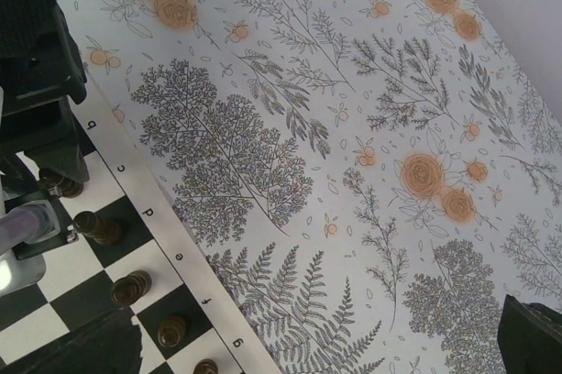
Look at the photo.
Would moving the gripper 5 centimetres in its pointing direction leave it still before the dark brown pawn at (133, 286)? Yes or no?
yes
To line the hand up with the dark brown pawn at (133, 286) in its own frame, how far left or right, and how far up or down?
111 millimetres to the left / 74 millimetres down
